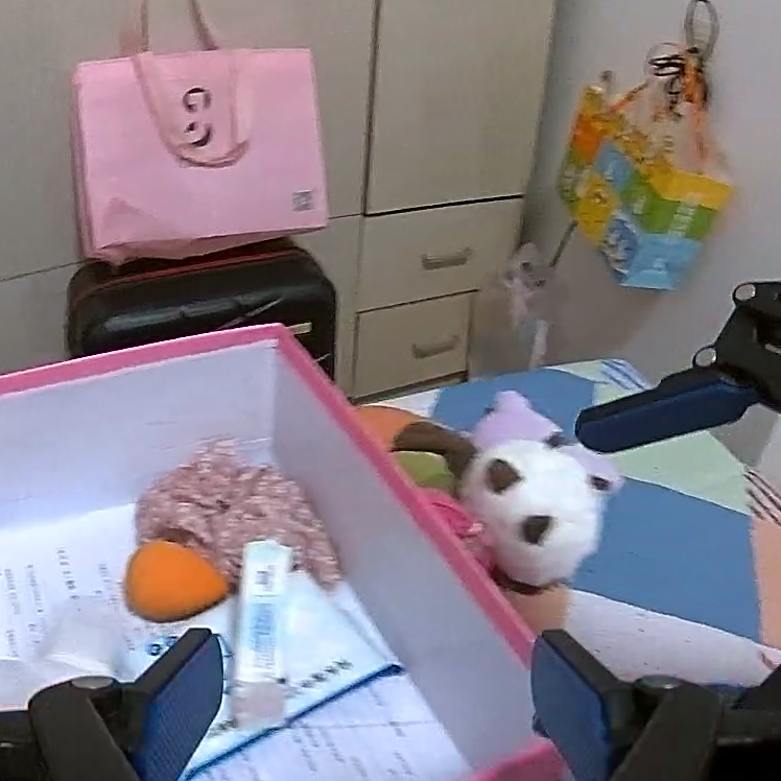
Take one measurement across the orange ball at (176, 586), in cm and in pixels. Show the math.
Actual size ~ 4.0 cm
Endpoints: (176, 544), (176, 620)
Size in the image = 620 - 544 = 76 px
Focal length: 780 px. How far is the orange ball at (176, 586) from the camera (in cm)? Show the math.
Depth = focal length * actual size / size in the image = 780 * 4.0 / 76 = 41.1 cm
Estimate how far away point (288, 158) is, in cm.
98.5
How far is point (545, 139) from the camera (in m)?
1.325
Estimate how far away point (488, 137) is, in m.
1.281
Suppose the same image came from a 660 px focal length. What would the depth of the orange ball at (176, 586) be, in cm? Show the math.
Depth = focal length * actual size / size in the image = 660 * 4.0 / 76 = 34.7 cm
